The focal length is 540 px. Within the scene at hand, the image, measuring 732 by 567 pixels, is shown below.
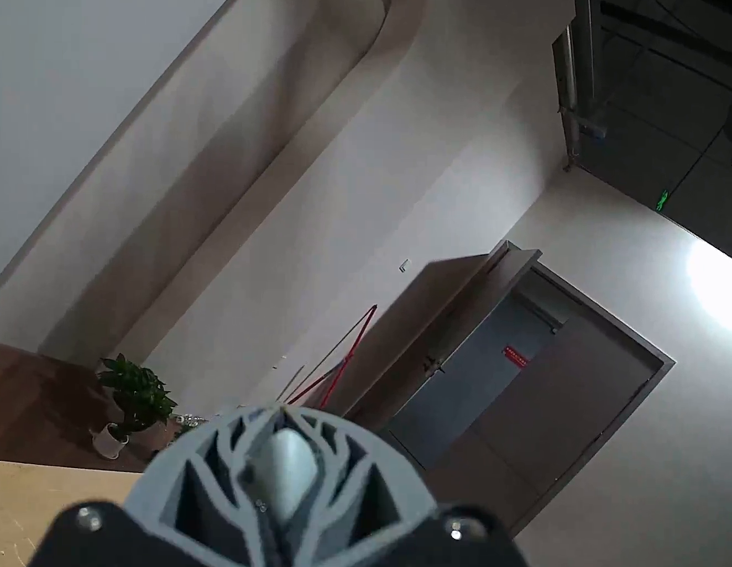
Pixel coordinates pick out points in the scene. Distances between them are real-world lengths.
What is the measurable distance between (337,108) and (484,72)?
0.890 metres

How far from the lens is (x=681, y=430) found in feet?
12.403

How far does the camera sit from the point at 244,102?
78.43 inches

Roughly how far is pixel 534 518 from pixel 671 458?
1.034 metres

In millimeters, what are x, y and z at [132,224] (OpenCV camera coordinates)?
(-888, -225, 1959)

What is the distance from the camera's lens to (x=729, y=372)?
3782 millimetres

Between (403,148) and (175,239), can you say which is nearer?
(175,239)

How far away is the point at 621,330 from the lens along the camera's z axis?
13.346 ft

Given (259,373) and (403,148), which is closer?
(403,148)

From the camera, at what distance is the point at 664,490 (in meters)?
3.714

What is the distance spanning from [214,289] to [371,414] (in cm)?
264.5

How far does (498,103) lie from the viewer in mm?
2933

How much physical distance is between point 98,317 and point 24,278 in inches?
15.79

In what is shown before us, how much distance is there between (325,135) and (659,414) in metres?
3.186

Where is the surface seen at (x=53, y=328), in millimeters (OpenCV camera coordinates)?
(-1231, 189, 1979)

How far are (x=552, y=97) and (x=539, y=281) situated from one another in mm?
1447

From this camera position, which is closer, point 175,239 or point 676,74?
point 175,239

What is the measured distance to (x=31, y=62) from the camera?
120.7 centimetres

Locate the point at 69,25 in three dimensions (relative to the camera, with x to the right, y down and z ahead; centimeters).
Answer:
(-74.6, -66.3, 122.1)

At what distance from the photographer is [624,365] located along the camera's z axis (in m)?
4.002

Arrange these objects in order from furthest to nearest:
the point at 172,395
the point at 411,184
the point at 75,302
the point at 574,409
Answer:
the point at 574,409 > the point at 411,184 > the point at 172,395 > the point at 75,302

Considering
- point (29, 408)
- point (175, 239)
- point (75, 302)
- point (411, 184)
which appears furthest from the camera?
point (411, 184)

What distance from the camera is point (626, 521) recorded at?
12.244 feet
